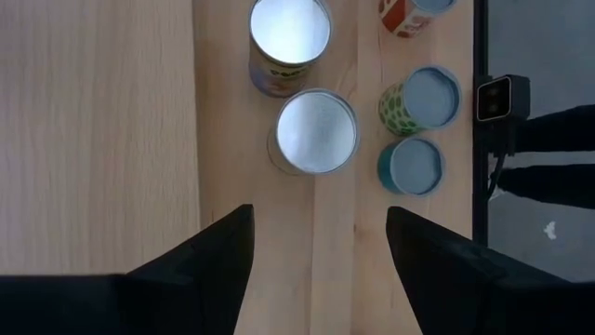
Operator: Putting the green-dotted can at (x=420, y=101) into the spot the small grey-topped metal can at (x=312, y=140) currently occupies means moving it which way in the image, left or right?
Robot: left
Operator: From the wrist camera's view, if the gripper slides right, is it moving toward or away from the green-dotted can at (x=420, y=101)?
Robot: toward
